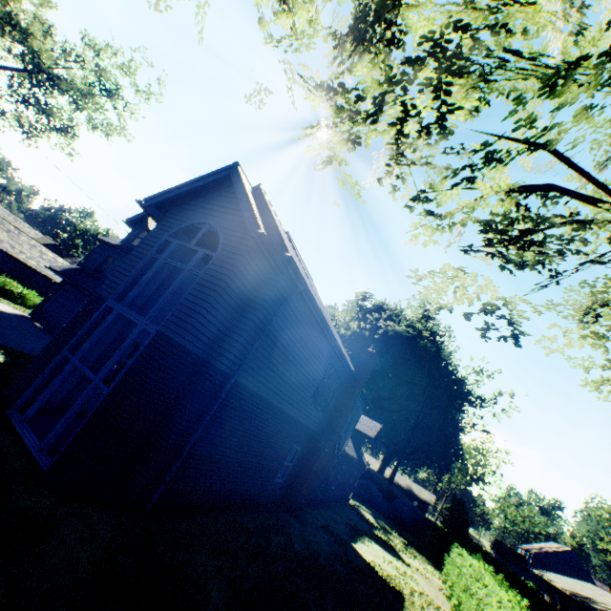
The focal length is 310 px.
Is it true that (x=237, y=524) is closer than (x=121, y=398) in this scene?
No

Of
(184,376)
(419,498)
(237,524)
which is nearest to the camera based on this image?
(184,376)

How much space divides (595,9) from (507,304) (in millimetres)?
4454

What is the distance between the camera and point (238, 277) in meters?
8.02

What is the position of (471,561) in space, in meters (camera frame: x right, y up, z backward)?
(8.90, -13.77, -16.41)

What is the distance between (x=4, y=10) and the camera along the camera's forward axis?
18594mm

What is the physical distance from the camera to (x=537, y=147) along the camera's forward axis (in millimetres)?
2029

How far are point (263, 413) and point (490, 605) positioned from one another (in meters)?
9.25

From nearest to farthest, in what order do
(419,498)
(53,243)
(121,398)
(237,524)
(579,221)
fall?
(579,221) < (121,398) < (237,524) < (53,243) < (419,498)

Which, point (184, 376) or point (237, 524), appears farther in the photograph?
point (237, 524)

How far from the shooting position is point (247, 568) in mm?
7461

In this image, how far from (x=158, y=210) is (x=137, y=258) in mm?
1941

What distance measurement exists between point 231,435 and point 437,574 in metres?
22.0

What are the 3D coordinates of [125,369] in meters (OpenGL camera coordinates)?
(-4.21, -1.51, -7.15)

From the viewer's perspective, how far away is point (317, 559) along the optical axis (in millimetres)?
10633

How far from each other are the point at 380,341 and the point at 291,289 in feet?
134

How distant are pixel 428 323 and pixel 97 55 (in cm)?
5030

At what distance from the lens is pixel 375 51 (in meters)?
3.05

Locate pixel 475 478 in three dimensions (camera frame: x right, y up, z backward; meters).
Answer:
(42.05, -42.75, -75.38)

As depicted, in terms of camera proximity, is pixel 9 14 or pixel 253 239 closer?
pixel 253 239

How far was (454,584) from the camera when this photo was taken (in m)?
15.4

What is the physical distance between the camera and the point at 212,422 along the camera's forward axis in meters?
8.19

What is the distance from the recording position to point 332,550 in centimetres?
1256
